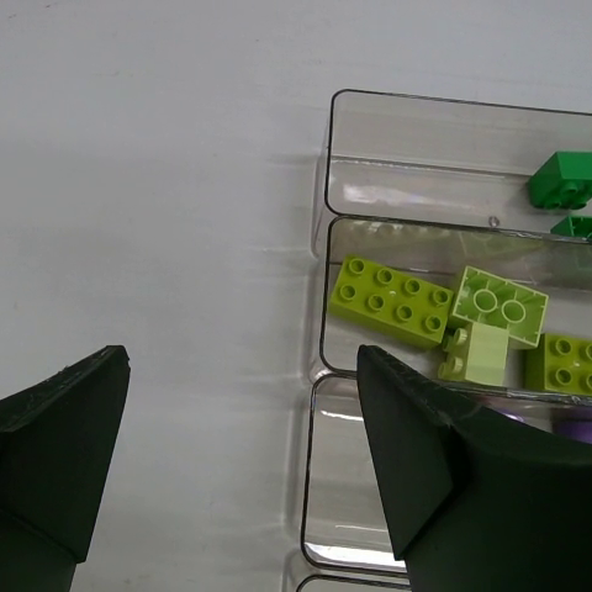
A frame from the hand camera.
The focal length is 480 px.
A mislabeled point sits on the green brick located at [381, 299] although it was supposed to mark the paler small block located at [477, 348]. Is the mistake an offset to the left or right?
left
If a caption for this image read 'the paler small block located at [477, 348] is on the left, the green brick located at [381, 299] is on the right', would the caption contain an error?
yes
